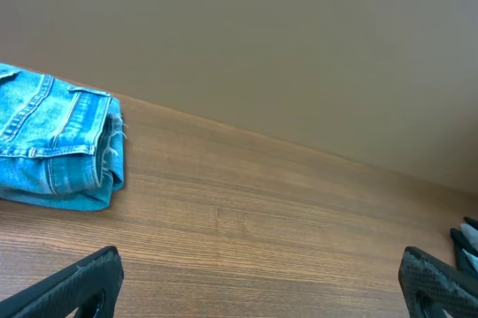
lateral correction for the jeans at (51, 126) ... left
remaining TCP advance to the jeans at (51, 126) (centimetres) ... 21.4
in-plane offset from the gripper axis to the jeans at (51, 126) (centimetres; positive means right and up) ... [-22.4, -2.9]
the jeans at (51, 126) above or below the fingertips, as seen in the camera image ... above
